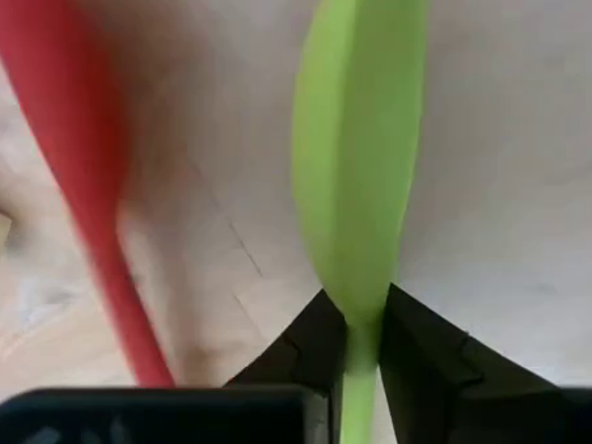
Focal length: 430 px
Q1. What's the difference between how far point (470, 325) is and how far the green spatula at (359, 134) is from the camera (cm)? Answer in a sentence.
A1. Depth-wise, point (470, 325) exceeds the green spatula at (359, 134) by 3.9 cm.

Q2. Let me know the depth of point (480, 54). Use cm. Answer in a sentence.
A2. The distance between the lens and point (480, 54) is 8.2 cm.

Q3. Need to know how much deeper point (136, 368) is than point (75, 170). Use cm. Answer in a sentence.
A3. Relative to point (75, 170), point (136, 368) is further back by 3.2 cm.

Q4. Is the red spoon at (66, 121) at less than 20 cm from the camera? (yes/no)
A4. Yes.

